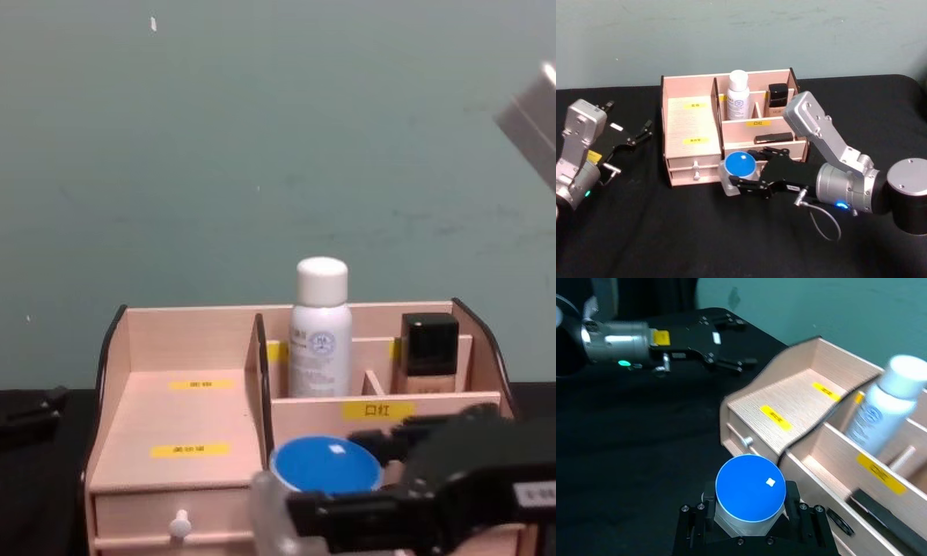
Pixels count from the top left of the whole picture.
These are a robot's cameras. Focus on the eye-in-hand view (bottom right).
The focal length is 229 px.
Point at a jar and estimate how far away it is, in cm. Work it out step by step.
Pixel: (750, 493)
Endpoints: (715, 495), (784, 496)
Size in the image = sqrt((784 - 715)^2 + (496 - 495)^2) = 69 px
Physical size: about 4.7 cm
Depth = focal length * physical size / size in the image = 229 * 4.7 / 69 = 15.6 cm
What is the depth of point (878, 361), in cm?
45.2
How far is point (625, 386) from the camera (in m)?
0.46
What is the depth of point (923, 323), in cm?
37.2
